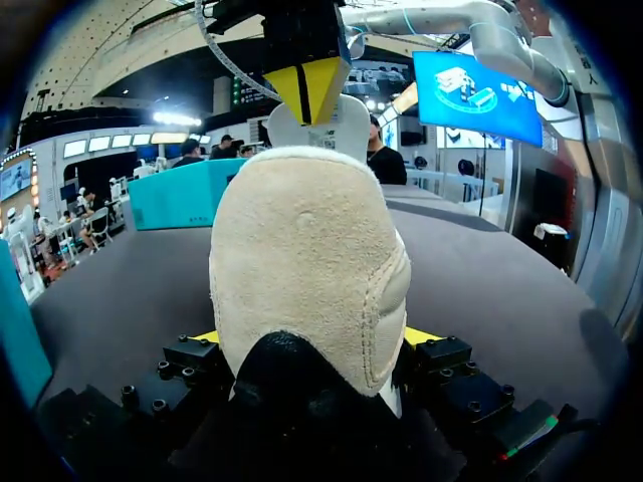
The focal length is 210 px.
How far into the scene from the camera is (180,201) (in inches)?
15.42

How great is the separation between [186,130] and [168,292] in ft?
25.126

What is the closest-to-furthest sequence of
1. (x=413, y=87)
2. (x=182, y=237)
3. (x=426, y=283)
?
(x=426, y=283), (x=182, y=237), (x=413, y=87)

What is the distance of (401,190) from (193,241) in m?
0.743

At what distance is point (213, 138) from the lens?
5.666 m

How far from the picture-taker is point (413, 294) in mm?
185

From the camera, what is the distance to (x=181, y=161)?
1626mm

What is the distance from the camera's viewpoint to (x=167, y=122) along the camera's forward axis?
14.906 ft

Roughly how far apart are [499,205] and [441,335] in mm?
2122

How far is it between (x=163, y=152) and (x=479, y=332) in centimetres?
720.8

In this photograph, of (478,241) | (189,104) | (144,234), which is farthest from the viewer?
(189,104)

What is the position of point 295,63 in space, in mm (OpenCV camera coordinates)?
(-12, -91, 77)

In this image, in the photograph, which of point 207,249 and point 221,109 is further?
point 221,109

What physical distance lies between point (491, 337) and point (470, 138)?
424.2cm

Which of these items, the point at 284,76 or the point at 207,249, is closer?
the point at 284,76

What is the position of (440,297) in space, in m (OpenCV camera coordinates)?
(0.116, 0.049, 0.175)

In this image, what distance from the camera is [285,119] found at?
0.364 ft

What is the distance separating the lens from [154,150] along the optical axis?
175.97 inches

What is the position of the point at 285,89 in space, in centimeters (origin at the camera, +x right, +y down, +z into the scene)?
(-1.8, -8.2, 8.9)

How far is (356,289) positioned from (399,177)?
1.472 m

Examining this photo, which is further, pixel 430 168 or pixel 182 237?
pixel 430 168

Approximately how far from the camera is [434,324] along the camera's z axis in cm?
14.4

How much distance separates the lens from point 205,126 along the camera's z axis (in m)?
5.483
